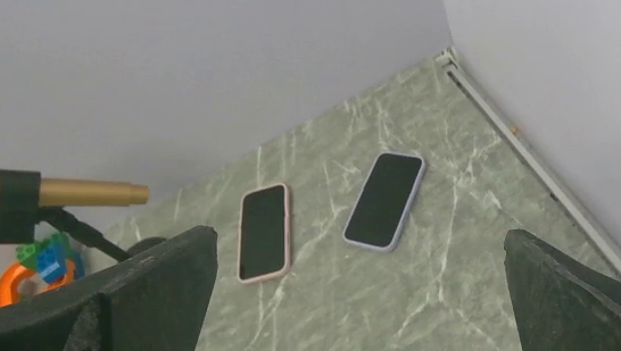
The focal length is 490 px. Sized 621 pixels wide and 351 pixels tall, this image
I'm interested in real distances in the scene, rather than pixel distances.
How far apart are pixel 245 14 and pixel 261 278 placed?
35.7cm

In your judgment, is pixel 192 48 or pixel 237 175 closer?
pixel 192 48

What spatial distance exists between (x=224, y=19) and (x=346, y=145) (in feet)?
0.82

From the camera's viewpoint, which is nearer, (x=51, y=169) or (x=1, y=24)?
(x=1, y=24)

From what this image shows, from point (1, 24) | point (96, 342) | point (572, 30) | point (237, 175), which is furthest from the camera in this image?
point (237, 175)

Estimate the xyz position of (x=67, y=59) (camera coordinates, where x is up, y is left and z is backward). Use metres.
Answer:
(0.145, 0.300, -0.659)

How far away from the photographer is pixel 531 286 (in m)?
0.12

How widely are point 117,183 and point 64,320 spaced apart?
0.60m

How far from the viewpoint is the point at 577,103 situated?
477mm

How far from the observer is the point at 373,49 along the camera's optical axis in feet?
2.53

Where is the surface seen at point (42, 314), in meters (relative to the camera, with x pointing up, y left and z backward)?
(-0.023, 0.044, -0.088)

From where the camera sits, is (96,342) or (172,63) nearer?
(96,342)

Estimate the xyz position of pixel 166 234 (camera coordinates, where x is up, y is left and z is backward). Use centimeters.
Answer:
(-9.3, 22.2, -80.8)

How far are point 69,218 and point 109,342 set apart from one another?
0.62m

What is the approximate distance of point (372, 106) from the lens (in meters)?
0.80

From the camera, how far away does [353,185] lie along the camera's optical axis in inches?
28.35

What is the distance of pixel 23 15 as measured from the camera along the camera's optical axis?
609 mm

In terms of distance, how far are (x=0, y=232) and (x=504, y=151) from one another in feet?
2.06

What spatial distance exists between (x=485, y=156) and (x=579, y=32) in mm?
270

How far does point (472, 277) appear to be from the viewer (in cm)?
57.2

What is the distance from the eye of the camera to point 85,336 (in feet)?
0.30

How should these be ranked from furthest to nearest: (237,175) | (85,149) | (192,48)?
(237,175) > (85,149) > (192,48)

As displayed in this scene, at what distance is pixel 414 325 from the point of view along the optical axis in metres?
0.57
